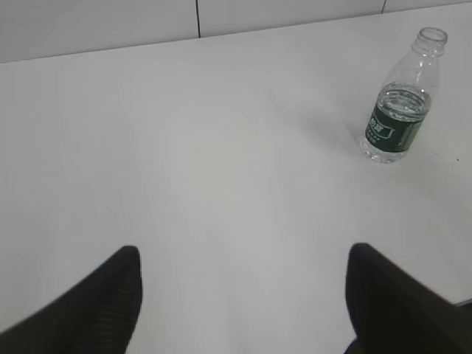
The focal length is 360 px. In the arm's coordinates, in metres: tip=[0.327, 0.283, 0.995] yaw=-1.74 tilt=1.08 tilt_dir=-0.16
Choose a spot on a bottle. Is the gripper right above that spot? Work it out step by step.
Bottle: at (410, 85)
Where the gripper would land: below the image
Error right in the image ≈ 0.191 m
Error up in the image ≈ 0.291 m
Image right, in the arm's axes = (cos(yaw), sin(yaw)) = (cos(-1.74), sin(-1.74)) = (-0.168, -0.986)
Image up, in the arm's axes = (-sin(yaw), cos(yaw)) = (0.986, -0.168)
Move = error right · image right + error up · image up = 0.191 · (-0.168, -0.986) + 0.291 · (0.986, -0.168) = (0.255, -0.237) m
Goal = tip + move = (0.327, 0.283) + (0.255, -0.237) = (0.582, 0.046) m
Distance to move = √(0.255² + (-0.237)²) = 0.348 m
Lined up (within 0.02 m)? 0.348 ≥ 0.02, so no
